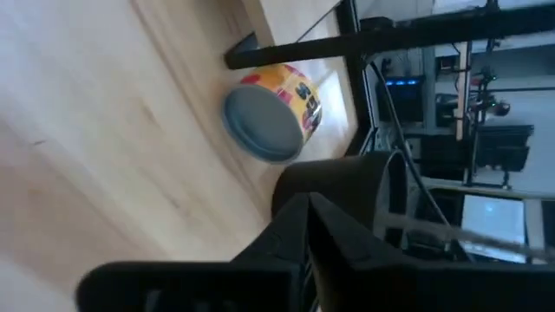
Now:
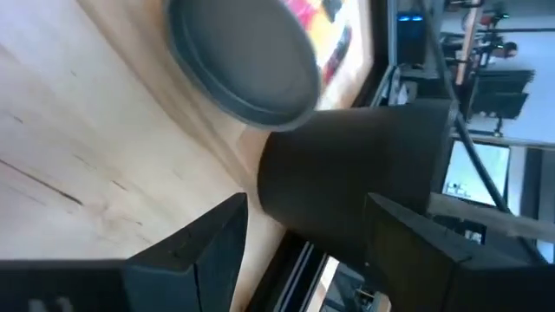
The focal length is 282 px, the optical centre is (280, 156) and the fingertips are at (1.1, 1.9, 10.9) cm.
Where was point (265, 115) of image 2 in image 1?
[275, 156]
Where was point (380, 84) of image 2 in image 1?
[364, 142]
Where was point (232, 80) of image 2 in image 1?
[257, 139]
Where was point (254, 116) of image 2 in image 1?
[269, 156]
